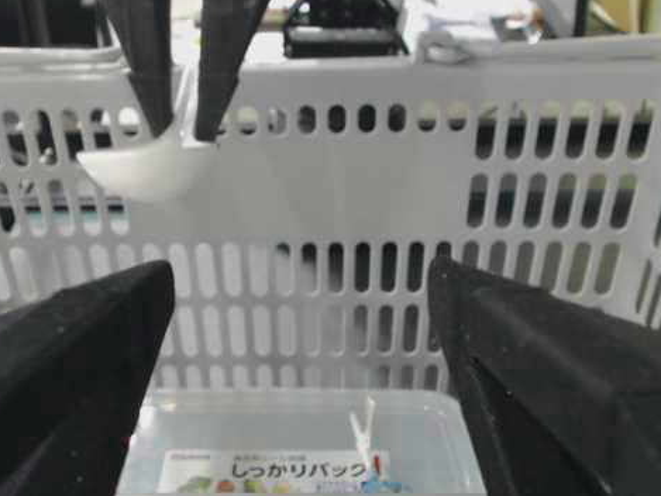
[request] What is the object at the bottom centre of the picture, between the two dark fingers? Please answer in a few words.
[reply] A clear plastic container with a label
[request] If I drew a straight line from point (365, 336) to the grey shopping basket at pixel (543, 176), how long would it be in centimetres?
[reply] about 10.4 cm
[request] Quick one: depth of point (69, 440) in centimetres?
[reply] about 12.4 cm
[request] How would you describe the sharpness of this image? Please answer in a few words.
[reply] Somewhat soft and blurry
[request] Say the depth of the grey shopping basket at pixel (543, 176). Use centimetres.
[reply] about 37.3 cm
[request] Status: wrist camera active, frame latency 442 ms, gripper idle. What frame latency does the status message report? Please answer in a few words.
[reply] 442 ms
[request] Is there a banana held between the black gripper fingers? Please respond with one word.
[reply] No
